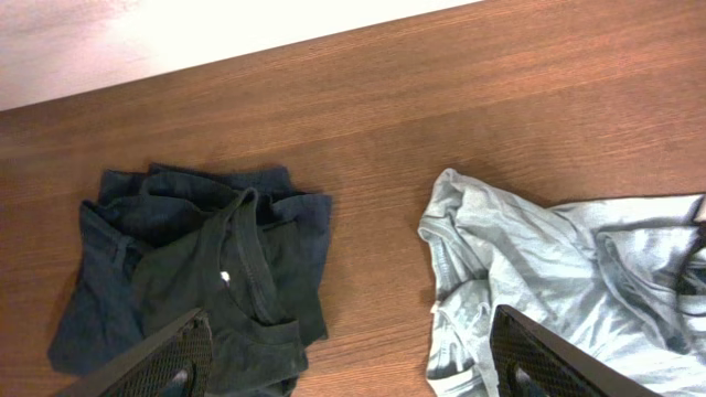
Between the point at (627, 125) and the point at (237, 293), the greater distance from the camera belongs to the point at (627, 125).
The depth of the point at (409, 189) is 44.0 centimeters.
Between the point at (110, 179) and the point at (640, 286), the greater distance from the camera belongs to the point at (110, 179).
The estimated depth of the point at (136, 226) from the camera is 40.5 centimeters.
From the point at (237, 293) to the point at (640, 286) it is 42.6 centimeters.
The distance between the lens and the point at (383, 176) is 44.6 centimeters.
